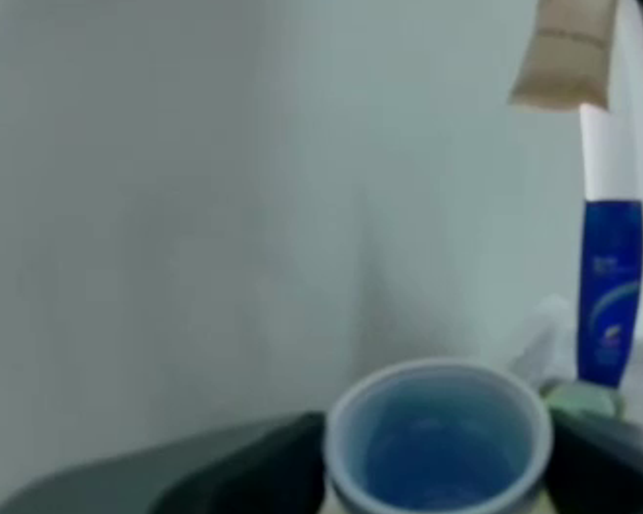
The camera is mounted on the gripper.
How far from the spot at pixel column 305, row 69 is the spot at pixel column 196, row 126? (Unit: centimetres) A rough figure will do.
roughly 12 centimetres

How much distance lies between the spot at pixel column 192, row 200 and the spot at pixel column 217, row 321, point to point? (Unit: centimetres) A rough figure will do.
roughly 9 centimetres

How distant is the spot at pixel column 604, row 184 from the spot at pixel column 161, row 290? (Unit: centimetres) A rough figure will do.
roughly 120 centimetres

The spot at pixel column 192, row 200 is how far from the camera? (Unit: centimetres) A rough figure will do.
roughly 23 centimetres

